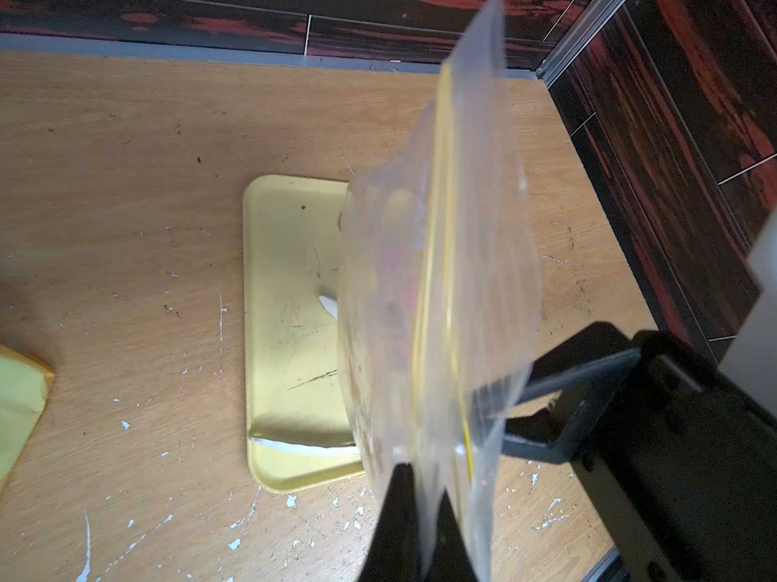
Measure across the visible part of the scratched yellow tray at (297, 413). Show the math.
Actual span ≈ 31.4 cm
Edges: (289, 177), (306, 486)
Span in the image = √((306 - 289)² + (486 - 177)²) = 309 px
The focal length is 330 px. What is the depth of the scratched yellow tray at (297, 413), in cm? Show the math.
Depth = focal length × actual span / span in the image = 330 × 31.4 / 309 = 33.5 cm
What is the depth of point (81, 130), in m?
0.32
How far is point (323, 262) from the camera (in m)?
0.38
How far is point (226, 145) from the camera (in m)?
0.37
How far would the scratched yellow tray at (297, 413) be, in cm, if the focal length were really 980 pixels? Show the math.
Depth = focal length × actual span / span in the image = 980 × 31.4 / 309 = 99.6 cm
